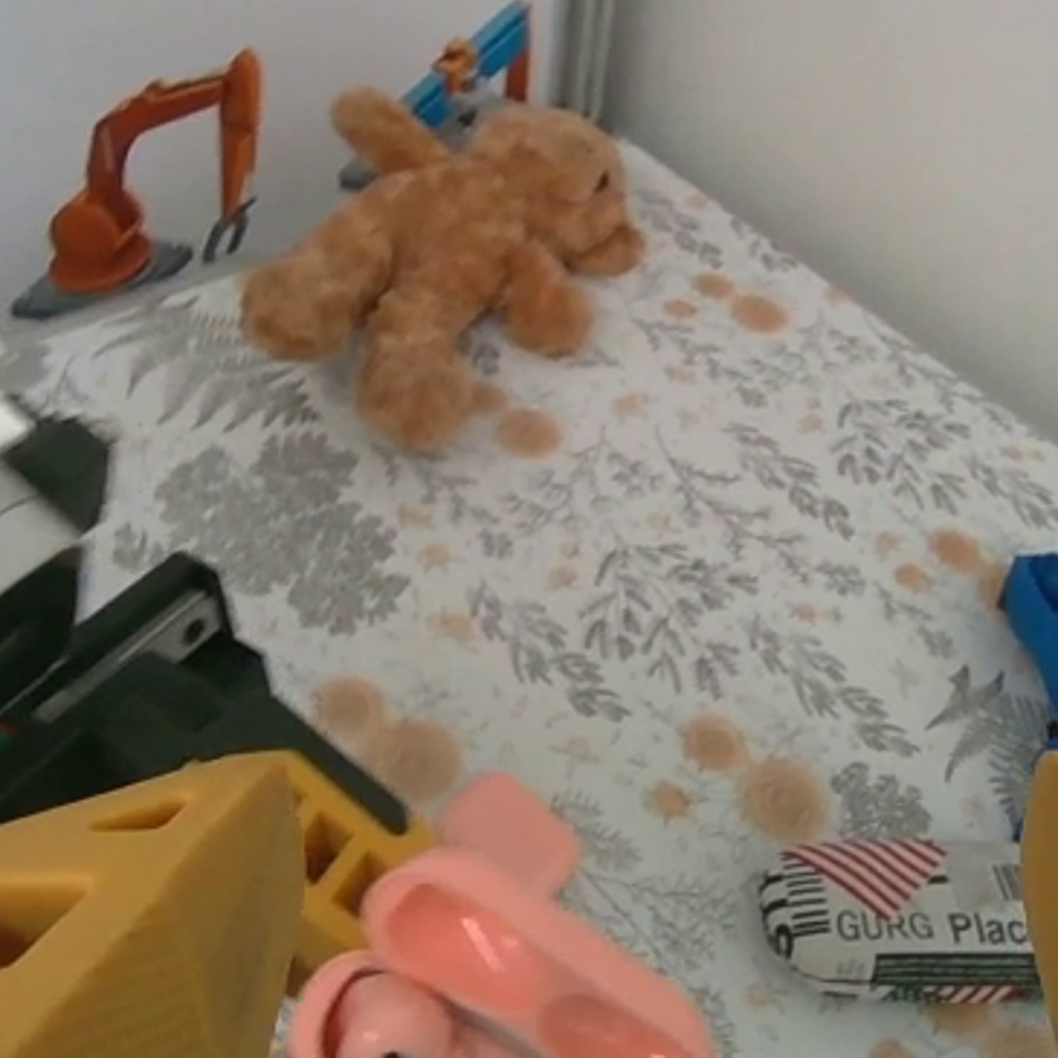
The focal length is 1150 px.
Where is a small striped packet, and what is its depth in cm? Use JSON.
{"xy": [914, 917], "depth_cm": 46.6}
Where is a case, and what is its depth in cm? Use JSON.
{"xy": [508, 1007], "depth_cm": 17.3}
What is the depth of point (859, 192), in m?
0.84
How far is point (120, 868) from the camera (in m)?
0.07
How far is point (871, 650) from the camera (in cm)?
60.1
